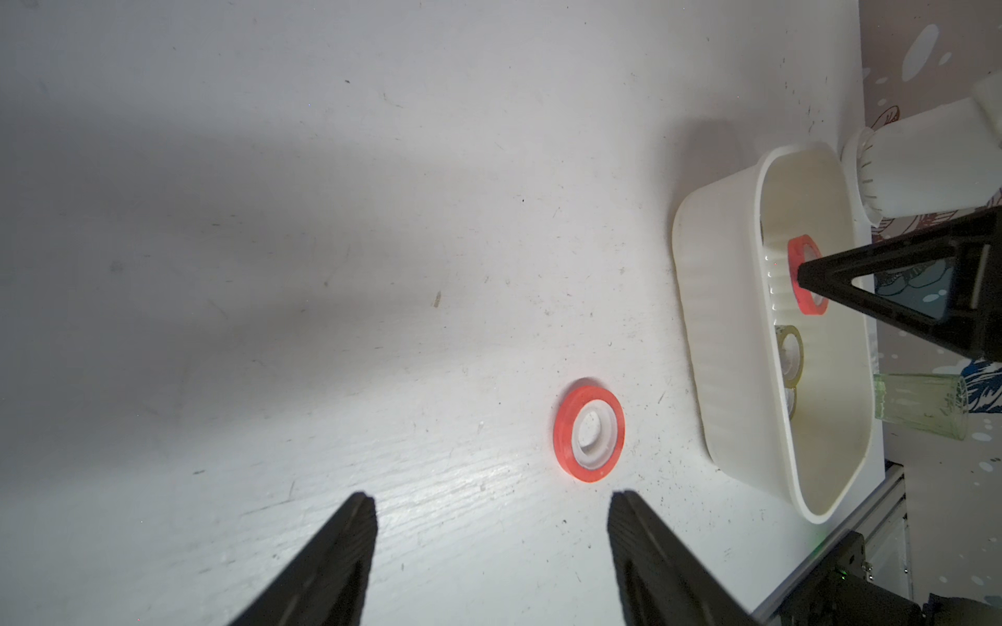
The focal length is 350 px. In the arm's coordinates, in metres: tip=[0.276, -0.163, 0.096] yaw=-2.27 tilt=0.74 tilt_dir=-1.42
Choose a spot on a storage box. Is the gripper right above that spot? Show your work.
Storage box: pixel (716, 336)
Where the gripper would land: (405, 429)
Gap right in the image ≈ 0.209 m
Gap up in the image ≈ 0.040 m
Image right, in the arm's axes = (cos(yaw), sin(yaw)) = (cos(-2.27), sin(-2.27)) = (-0.644, -0.765)
Image up, in the arm's axes = (-sin(yaw), cos(yaw)) = (0.765, -0.644)
Move = gap right × image right + gap up × image up = 0.209 × (-0.644, -0.765) + 0.040 × (0.765, -0.644) = (-0.104, -0.186) m
Goal = tip + move = (0.276, -0.163) + (-0.104, -0.186) = (0.172, -0.349) m
Length of the move = √((-0.104)² + (-0.186)²) = 0.213 m
Lined up (within 0.02 m)? 0.213 ≥ 0.02, so no
